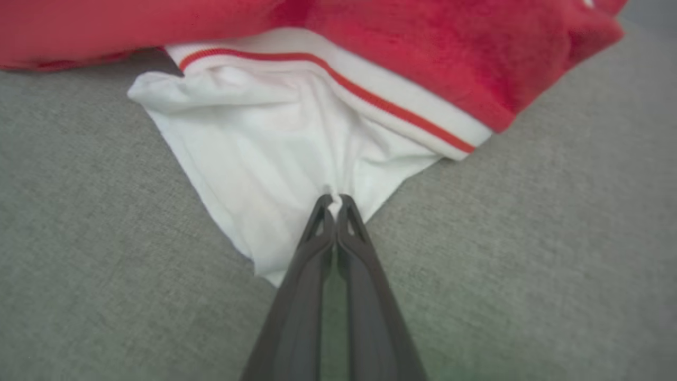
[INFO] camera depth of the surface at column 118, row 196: 10 cm
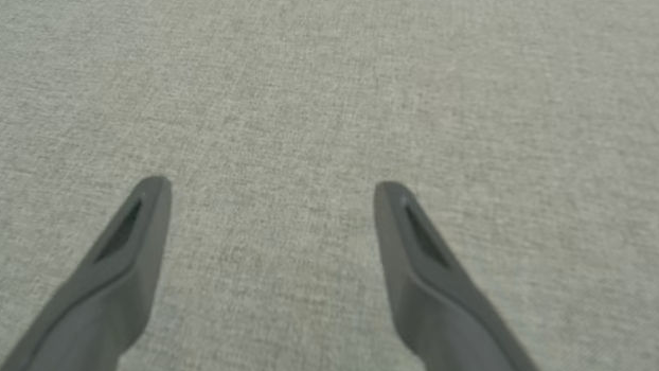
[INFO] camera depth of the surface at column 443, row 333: 8 cm
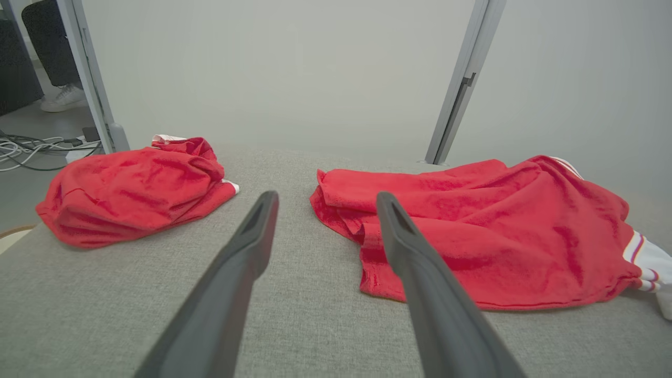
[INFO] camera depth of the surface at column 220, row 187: 31 cm
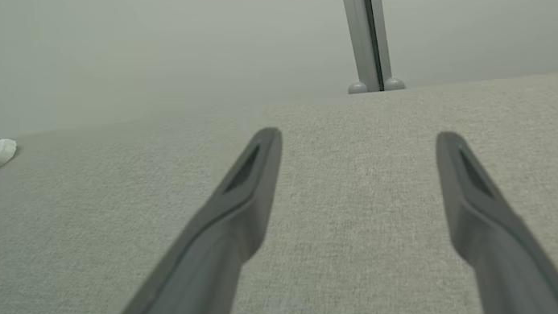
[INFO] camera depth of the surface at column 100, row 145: 52 cm
